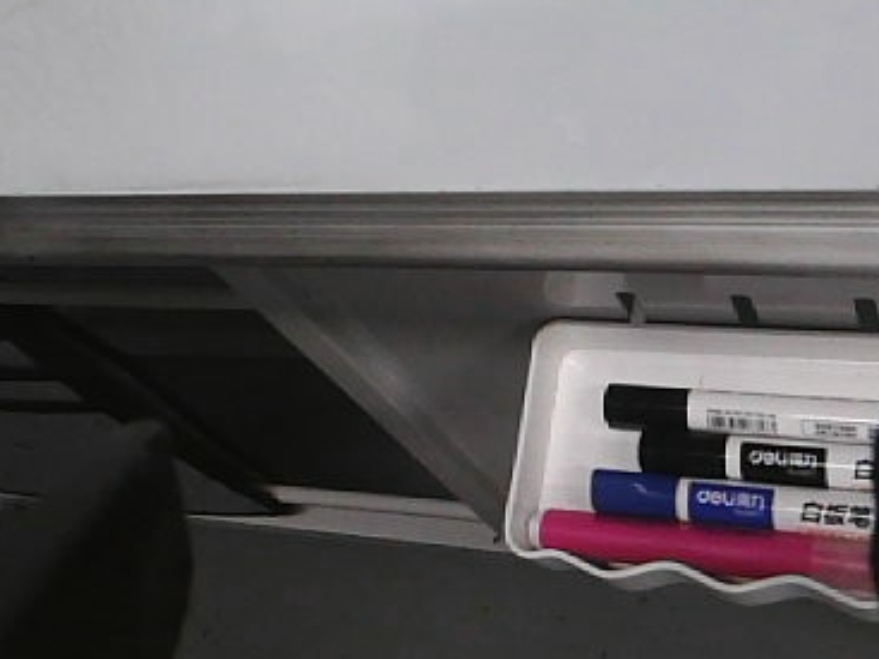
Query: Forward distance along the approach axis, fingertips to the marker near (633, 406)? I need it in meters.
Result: 0.274 meters
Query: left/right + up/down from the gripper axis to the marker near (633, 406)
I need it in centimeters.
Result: 4.4 centimeters to the right and 15.8 centimeters down
